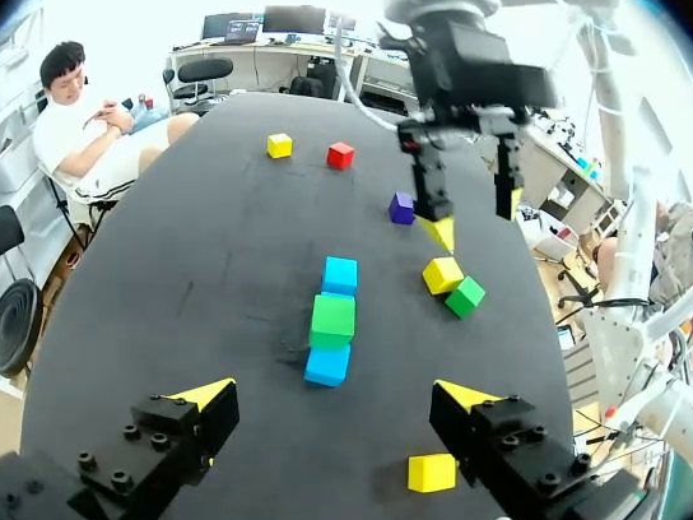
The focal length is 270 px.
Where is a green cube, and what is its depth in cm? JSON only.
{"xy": [334, 312], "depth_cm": 19.4}
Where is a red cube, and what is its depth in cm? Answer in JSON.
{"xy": [342, 153], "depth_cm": 37.5}
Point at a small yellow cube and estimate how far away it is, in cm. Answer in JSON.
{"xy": [443, 274], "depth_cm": 27.3}
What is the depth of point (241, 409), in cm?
19.5
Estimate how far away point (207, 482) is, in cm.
15.4
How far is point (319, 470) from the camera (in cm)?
17.9
